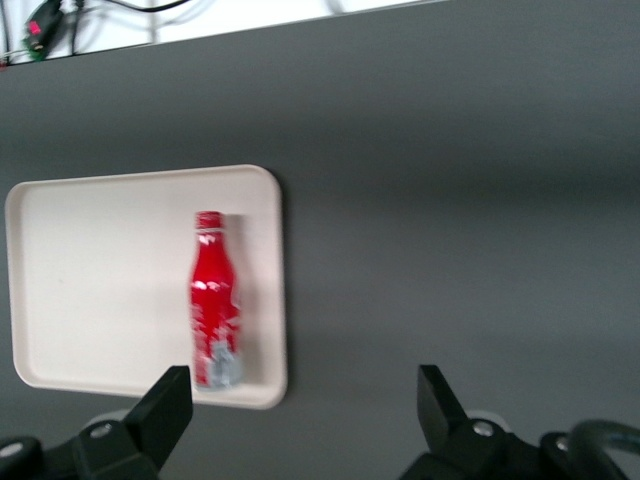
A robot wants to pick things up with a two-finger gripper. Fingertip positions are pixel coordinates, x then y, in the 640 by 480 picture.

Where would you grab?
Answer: [[186, 286], [254, 281]]

